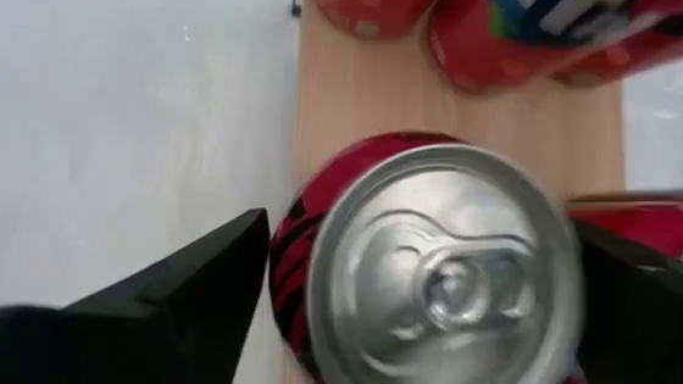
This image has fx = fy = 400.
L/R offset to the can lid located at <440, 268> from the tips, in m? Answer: 0.004 to the right
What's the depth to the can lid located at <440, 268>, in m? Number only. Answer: 0.073
